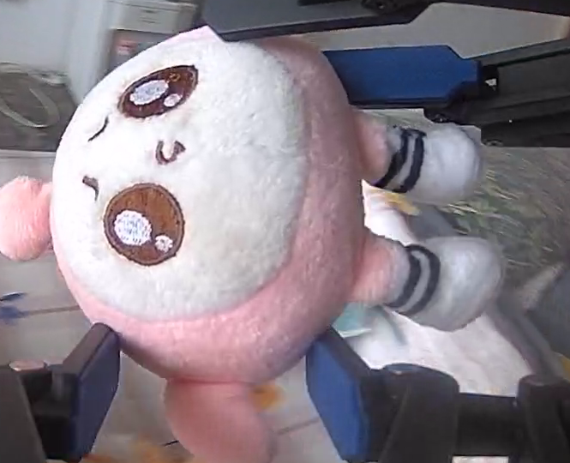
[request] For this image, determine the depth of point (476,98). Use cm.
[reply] That's 18.5 cm.
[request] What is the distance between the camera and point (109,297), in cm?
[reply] Estimated at 13.2 cm.
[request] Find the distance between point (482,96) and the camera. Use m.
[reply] Looks like 0.185 m.
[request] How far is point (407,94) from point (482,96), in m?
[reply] 0.026 m or so.
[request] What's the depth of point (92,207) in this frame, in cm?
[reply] Somewhere near 13.3 cm.
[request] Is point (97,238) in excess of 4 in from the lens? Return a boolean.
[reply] True
